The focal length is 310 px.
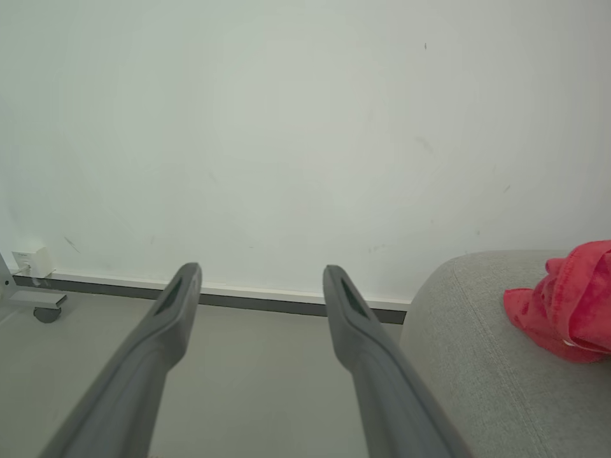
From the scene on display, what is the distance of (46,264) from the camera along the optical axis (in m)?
0.828

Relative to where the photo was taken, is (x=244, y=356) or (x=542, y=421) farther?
(x=244, y=356)

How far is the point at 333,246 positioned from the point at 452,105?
0.346 m

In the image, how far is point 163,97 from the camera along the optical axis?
0.620 m

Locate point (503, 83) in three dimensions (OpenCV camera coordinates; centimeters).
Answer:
(32.3, -23.8, 55.9)

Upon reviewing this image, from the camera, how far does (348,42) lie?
1.826ft

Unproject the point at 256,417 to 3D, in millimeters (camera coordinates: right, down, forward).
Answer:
(-92, 359, 558)

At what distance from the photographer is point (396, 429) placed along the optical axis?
0.199 ft

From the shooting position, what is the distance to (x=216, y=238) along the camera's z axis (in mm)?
749

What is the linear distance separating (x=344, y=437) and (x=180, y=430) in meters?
0.301

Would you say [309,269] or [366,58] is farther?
[309,269]

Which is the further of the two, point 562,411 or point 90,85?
point 90,85

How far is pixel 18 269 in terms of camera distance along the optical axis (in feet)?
2.688

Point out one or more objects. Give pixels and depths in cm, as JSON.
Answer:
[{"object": "seat", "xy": [483, 362], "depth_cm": 30.6}]

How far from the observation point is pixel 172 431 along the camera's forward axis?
1.714 ft

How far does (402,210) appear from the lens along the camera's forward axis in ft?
2.202

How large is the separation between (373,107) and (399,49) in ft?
0.307

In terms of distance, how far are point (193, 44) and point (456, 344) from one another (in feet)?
2.097
